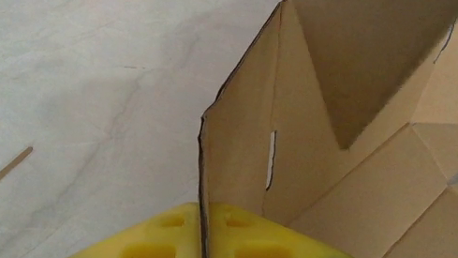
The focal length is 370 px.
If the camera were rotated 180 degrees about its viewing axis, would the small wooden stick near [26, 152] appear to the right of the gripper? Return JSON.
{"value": "yes"}
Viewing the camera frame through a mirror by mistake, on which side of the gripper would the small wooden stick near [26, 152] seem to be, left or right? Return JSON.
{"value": "right"}
